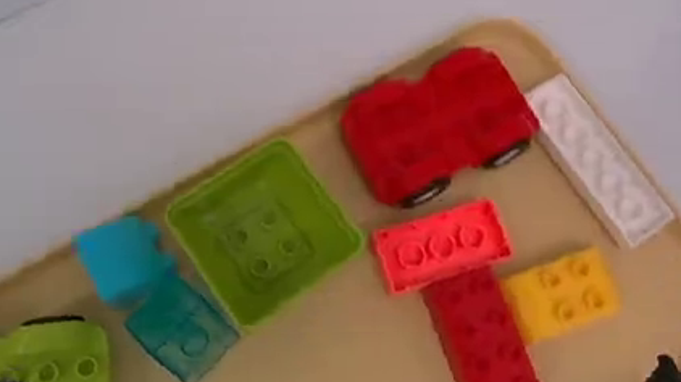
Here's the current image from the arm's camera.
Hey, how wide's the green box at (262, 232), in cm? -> 6.4
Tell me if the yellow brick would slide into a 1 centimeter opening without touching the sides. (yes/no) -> No.
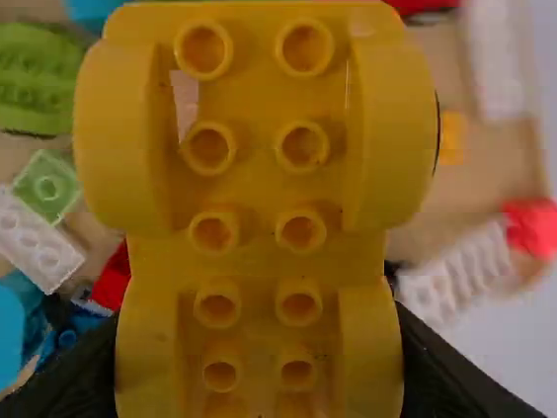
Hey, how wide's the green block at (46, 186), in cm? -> 3.3
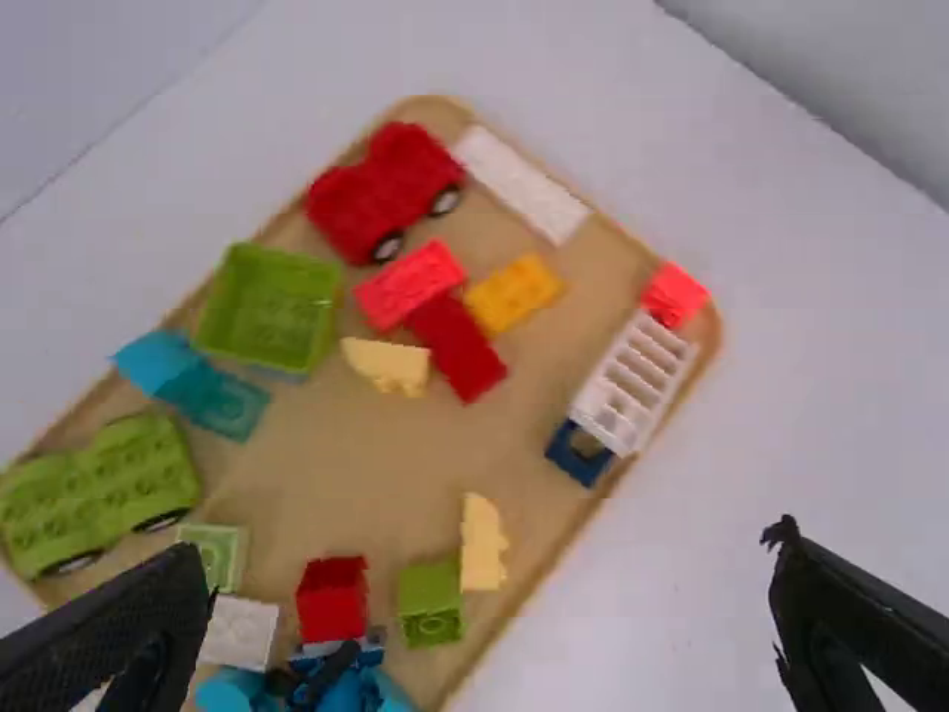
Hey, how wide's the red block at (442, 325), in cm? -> 3.4
